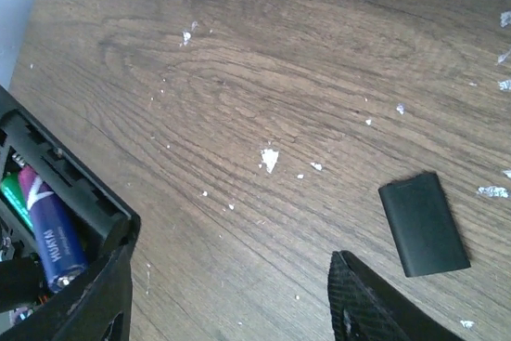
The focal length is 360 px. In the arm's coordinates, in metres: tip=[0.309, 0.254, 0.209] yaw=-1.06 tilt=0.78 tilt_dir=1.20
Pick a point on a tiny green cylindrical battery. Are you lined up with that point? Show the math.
Tiny green cylindrical battery: pixel (10, 184)
Where the gripper would land, going straight down: (389, 223)
Error right in the image ≈ -0.075 m
Error up in the image ≈ 0.023 m
Image right, in the arm's axes = (cos(yaw), sin(yaw)) = (cos(-1.06), sin(-1.06)) = (0.489, -0.872)
Image up, in the arm's axes = (-sin(yaw), cos(yaw)) = (0.872, 0.489)
Move = error right × image right + error up × image up = -0.075 × (0.489, -0.872) + 0.023 × (0.872, 0.489) = (-0.017, 0.077) m
Target = tip + move = (0.309, 0.254) + (-0.017, 0.077) = (0.292, 0.331) m
Distance to move = √((-0.017)² + 0.077²) = 0.079 m
Lined up (within 0.02 m)? 0.079 ≥ 0.02, so no
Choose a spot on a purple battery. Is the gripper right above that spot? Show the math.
Purple battery: pixel (59, 248)
Where the gripper would land, going straight down: (389, 223)
Error right in the image ≈ -0.038 m
Error up in the image ≈ 0.006 m, after correcting for the viewing angle (in raw pixels, the point is below the landing spot)
Image right, in the arm's axes = (cos(yaw), sin(yaw)) = (cos(-1.06), sin(-1.06)) = (0.489, -0.872)
Image up, in the arm's axes = (-sin(yaw), cos(yaw)) = (0.872, 0.489)
Move = error right × image right + error up × image up = -0.038 × (0.489, -0.872) + 0.006 × (0.872, 0.489) = (-0.013, 0.036) m
Target = tip + move = (0.309, 0.254) + (-0.013, 0.036) = (0.296, 0.290) m
Distance to move = √((-0.013)² + 0.036²) = 0.038 m
Lined up (within 0.02 m)? 0.038 ≥ 0.02, so no
